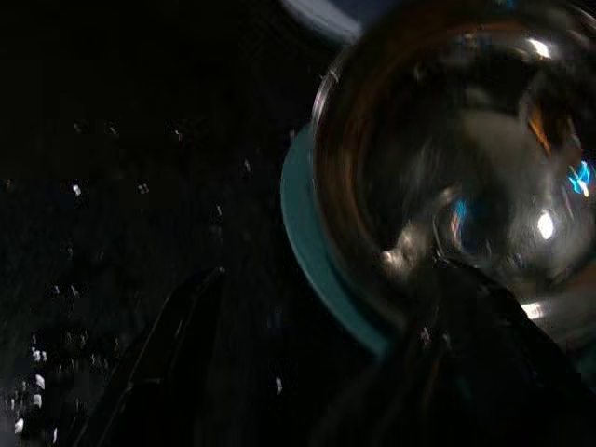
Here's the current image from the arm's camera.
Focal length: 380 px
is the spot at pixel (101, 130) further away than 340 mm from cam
nope
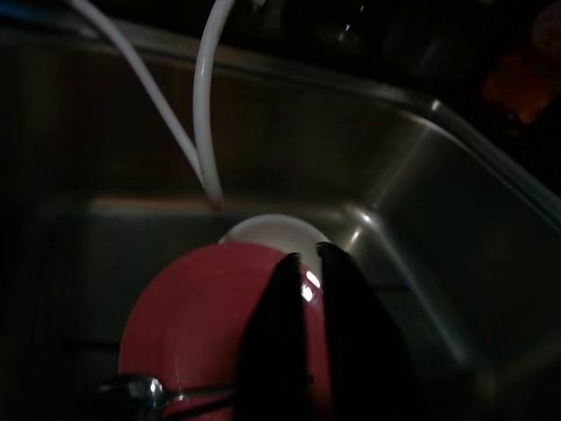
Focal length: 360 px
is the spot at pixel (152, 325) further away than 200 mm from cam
yep
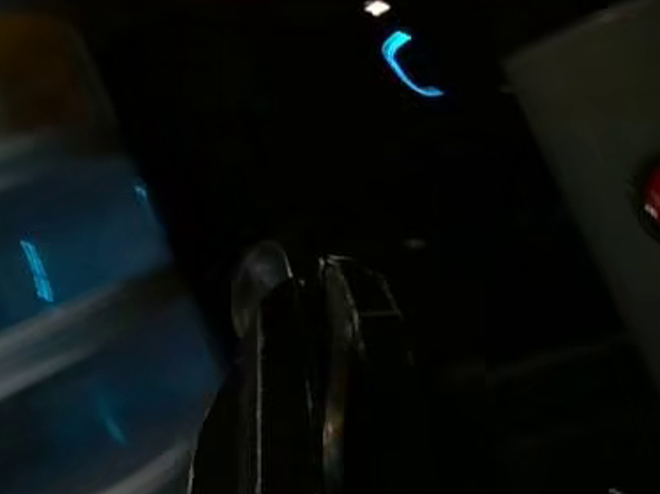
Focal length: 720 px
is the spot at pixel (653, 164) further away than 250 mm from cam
yep
